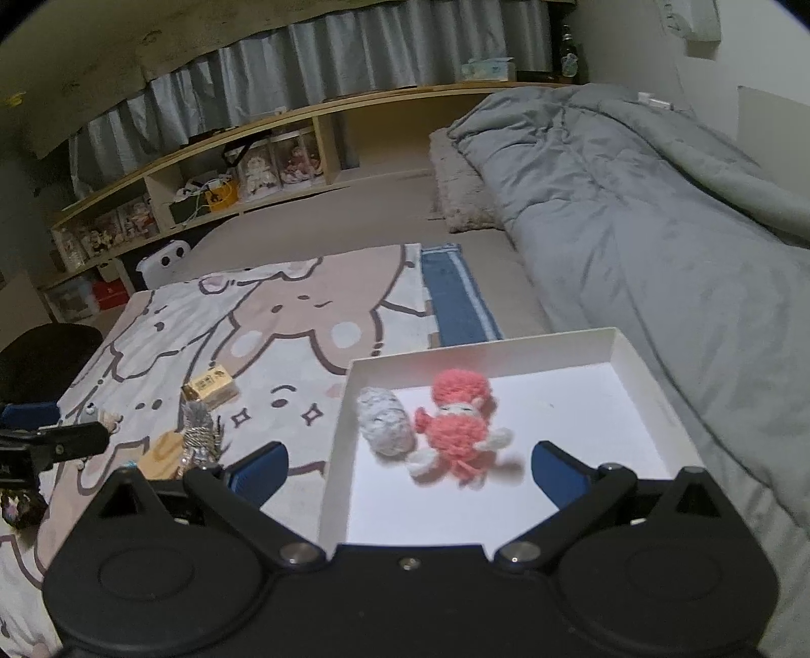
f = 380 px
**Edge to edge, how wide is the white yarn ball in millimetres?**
49 mm.

